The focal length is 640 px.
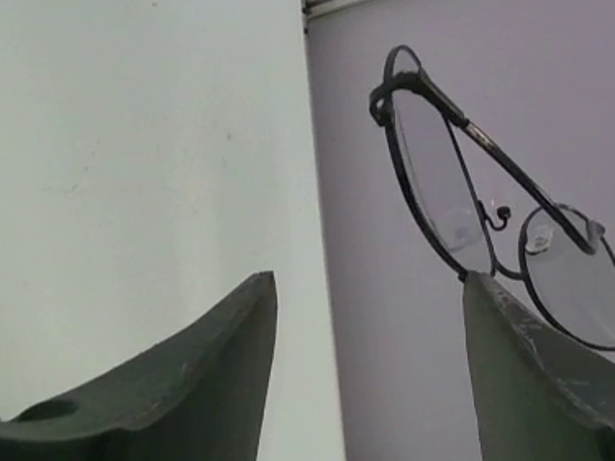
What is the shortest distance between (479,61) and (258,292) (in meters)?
0.732

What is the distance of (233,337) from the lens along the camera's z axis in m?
0.105

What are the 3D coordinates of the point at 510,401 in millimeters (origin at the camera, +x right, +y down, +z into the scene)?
(31, 26, 95)

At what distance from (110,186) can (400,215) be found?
411mm

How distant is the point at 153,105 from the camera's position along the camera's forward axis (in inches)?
23.28

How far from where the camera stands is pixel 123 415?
7.3 cm

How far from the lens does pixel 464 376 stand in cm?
79.5

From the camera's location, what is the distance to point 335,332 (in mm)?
883

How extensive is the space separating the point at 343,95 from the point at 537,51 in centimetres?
27.0

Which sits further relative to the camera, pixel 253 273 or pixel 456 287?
pixel 456 287

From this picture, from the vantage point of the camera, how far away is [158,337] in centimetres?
57.3

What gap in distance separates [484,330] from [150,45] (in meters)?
0.545

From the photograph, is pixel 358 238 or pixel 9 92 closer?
pixel 9 92

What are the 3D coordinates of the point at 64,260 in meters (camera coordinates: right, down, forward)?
(-0.180, 0.021, 0.501)

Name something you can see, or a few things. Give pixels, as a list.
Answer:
- lenses (501,210)

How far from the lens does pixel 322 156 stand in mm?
899

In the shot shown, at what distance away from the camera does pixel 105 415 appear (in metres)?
0.073
